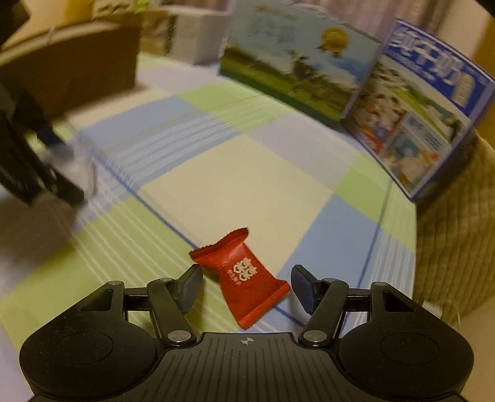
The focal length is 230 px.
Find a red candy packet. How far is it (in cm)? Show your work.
Location: (250, 289)
Edges: (218, 241), (268, 310)
Apparent span = √((268 - 218)² + (310 - 241)²) = 85 px
Actual span ≈ 6.0 cm
Distance from the camera = focal length · actual span / apparent span = 230 · 6.0 / 85 = 16.2 cm
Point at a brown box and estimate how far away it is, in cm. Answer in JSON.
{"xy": [109, 48], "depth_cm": 22.6}
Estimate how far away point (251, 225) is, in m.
0.21
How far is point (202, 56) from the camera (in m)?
0.45
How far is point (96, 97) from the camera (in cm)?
27.4
